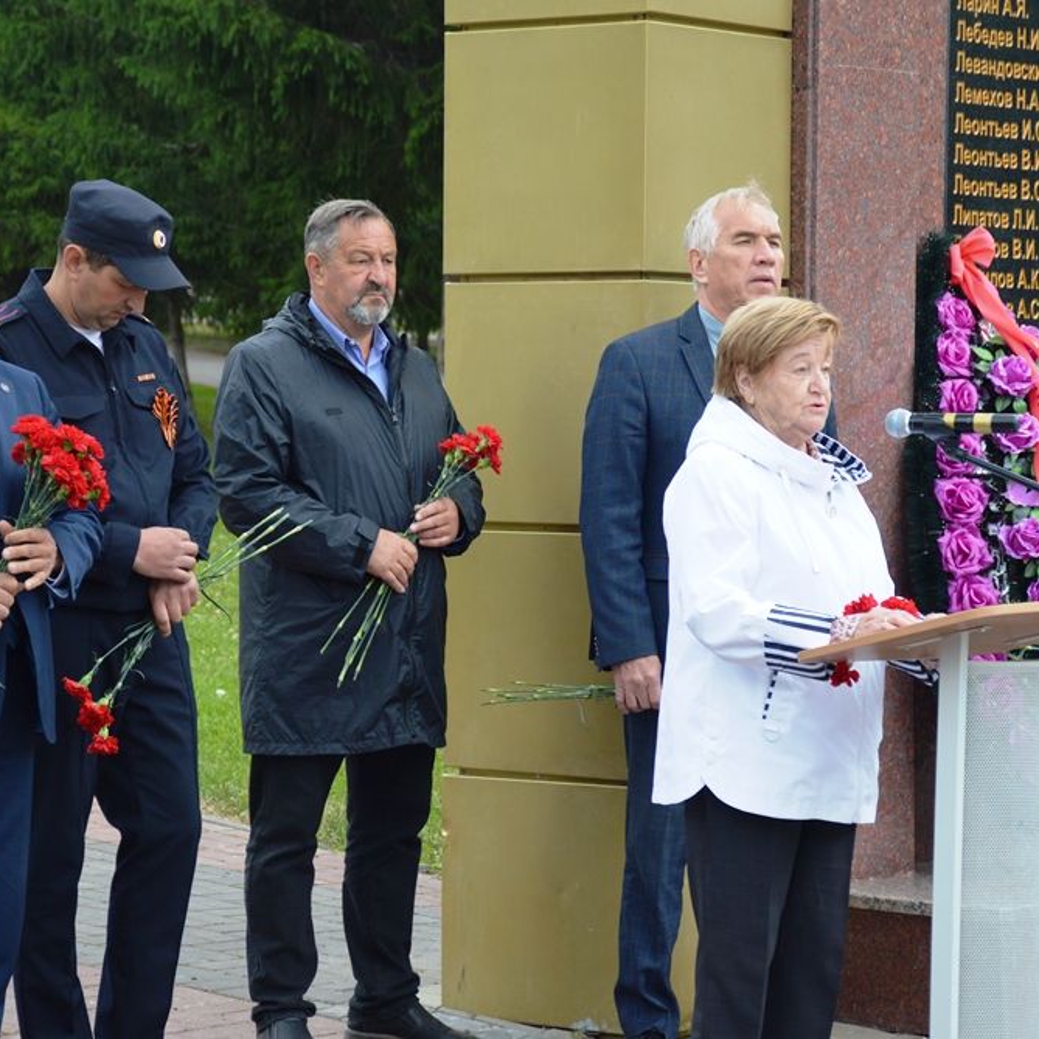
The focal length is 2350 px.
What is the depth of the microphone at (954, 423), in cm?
467.6
